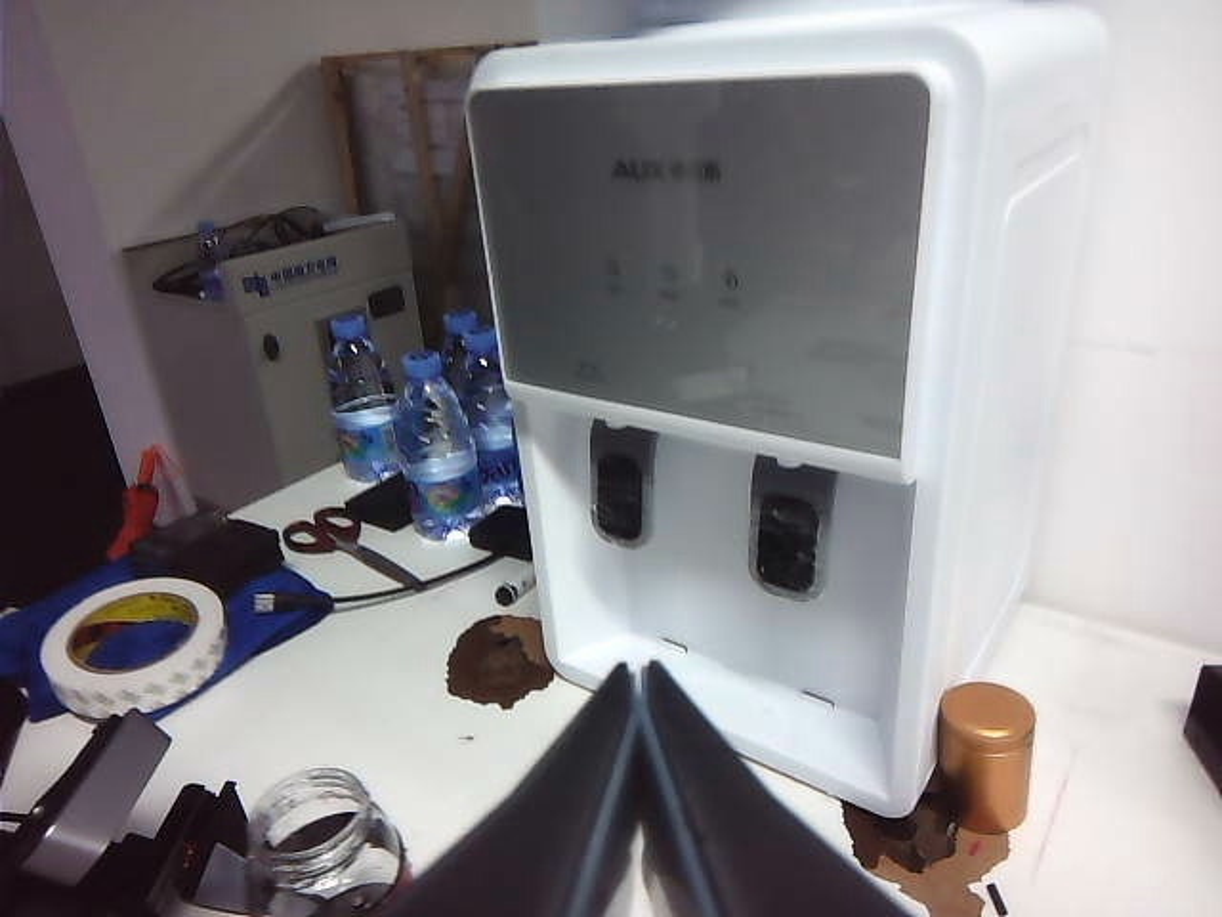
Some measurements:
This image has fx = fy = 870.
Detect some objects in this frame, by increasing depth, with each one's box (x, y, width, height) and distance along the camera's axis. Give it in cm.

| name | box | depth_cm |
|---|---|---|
| clear glass jar | [246, 768, 157, 149] | 33.3 |
| white water dispenser | [468, 2, 638, 814] | 36.6 |
| copper metal canister | [938, 682, 97, 151] | 44.0 |
| white tape roll | [40, 577, 185, 141] | 56.4 |
| blue cloth | [0, 558, 327, 164] | 65.4 |
| black power adapter | [130, 512, 153, 86] | 68.1 |
| plastic water bottle | [395, 350, 88, 191] | 74.3 |
| plastic water bottle | [464, 327, 59, 181] | 78.7 |
| scissors | [283, 506, 141, 82] | 78.9 |
| plastic water bottle | [441, 309, 38, 90] | 82.9 |
| plastic water bottle | [327, 313, 72, 168] | 85.6 |

